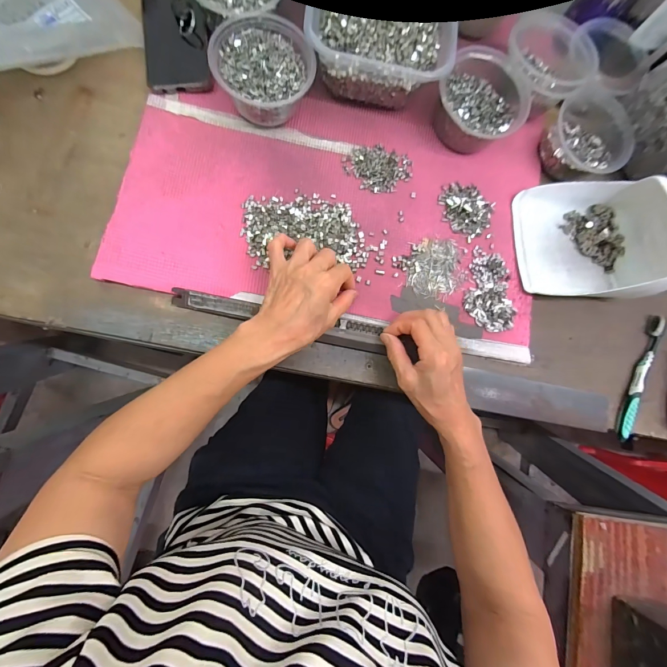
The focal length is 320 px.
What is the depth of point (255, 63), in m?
0.358
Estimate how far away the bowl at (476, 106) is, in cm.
41.6
